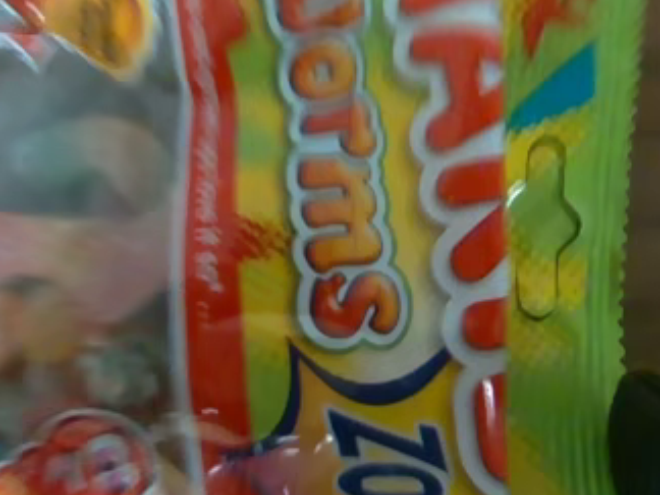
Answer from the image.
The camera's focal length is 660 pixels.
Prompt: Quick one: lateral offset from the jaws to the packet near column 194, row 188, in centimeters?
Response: Around 1.4 centimeters to the left.

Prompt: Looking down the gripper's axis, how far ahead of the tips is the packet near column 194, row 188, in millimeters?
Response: 27 millimeters forward.

